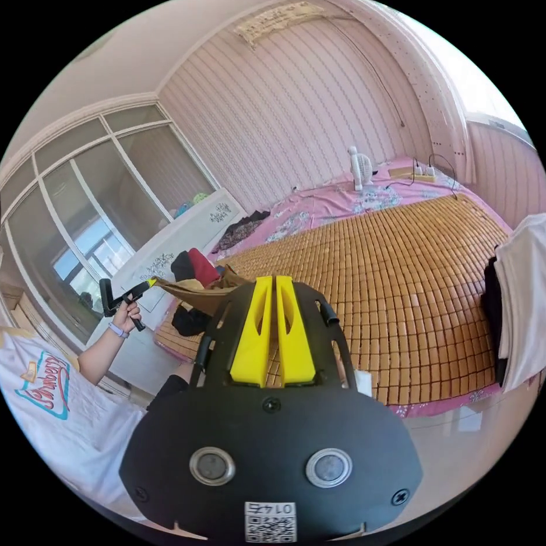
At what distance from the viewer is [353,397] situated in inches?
1.69

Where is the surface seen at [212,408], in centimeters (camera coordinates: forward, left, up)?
(4.1, 2.0, -4.5)

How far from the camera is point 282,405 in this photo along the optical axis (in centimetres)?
4.3

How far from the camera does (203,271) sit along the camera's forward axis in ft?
3.34

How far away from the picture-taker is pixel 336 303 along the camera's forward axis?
0.45 meters

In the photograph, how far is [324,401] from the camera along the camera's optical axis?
4.3 centimetres

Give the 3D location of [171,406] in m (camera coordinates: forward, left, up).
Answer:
(0.039, 0.036, -0.047)

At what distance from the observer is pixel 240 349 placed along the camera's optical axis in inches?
2.64

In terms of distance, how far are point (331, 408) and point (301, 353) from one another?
0.03 m

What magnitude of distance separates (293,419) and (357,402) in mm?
23

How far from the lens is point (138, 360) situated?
1080 millimetres

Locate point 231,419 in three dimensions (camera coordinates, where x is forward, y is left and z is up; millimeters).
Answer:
(38, 13, -46)

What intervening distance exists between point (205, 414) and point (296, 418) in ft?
0.10

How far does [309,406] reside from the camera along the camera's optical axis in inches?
1.65

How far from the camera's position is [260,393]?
0.153 ft
